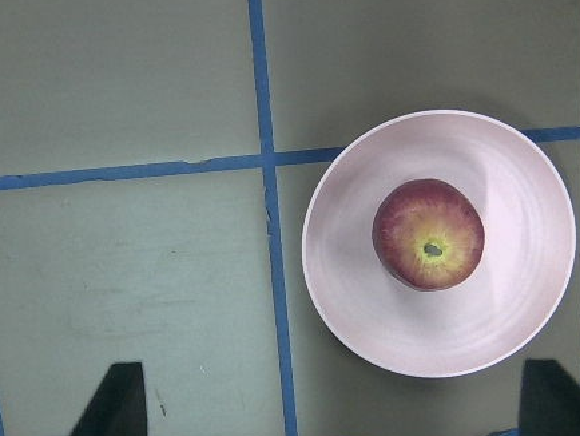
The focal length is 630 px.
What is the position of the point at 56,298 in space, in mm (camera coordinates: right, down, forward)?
(-184, 64, 491)

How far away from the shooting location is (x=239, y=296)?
490 millimetres

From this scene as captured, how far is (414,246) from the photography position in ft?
1.341

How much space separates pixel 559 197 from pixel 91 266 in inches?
13.91

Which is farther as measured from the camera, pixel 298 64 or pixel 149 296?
pixel 149 296

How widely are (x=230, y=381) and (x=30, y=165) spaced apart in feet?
0.753

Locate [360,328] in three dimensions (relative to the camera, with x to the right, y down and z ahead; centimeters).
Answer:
(5.4, 8.4, 47.7)

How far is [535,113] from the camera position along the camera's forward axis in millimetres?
464

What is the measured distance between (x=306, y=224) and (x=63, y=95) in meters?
0.204

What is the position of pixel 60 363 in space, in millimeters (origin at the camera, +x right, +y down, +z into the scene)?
(-184, 117, 501)

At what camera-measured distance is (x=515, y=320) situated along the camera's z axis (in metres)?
0.474

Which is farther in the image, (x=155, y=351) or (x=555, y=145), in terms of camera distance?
(x=155, y=351)

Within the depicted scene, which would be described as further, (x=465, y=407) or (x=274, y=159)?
(x=465, y=407)

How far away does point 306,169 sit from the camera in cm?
47.3

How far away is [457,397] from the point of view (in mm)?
502

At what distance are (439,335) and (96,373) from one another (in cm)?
27.4

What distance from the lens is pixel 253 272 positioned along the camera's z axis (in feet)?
1.596

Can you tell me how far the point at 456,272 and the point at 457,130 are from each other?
0.107m

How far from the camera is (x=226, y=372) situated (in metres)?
0.501

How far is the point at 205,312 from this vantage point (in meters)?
0.492

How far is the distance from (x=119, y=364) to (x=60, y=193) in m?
0.370
